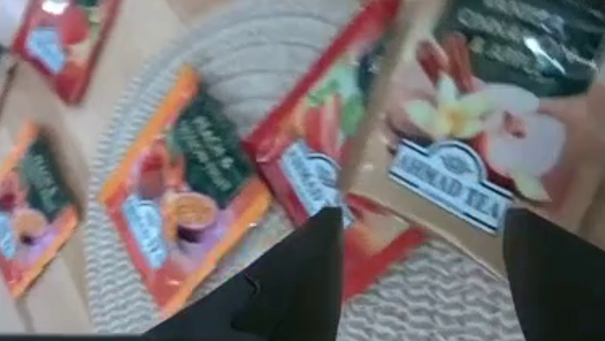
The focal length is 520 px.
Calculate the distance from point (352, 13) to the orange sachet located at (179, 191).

0.093 m

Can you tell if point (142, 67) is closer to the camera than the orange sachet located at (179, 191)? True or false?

False

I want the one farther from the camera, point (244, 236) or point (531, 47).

Point (244, 236)

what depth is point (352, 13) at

0.165 m

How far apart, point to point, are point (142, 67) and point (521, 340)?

0.189 m

